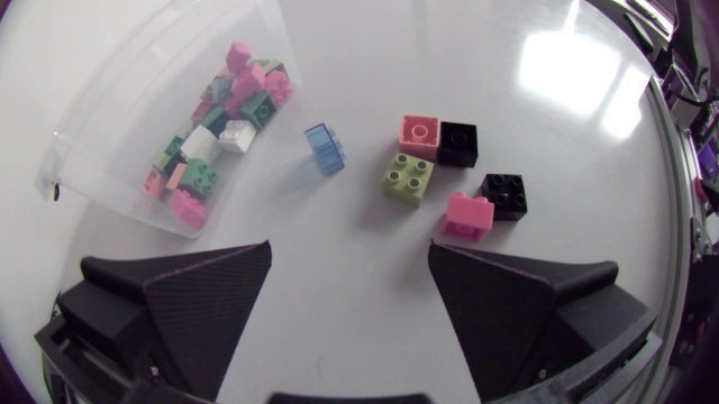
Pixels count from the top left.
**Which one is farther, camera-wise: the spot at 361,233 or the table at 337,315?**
the spot at 361,233

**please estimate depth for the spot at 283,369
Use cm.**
about 15.3 cm

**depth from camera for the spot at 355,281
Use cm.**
about 17.8 cm

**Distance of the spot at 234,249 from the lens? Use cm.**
about 7.8 cm

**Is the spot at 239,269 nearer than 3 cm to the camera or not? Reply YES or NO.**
NO

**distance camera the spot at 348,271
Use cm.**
about 18.3 cm

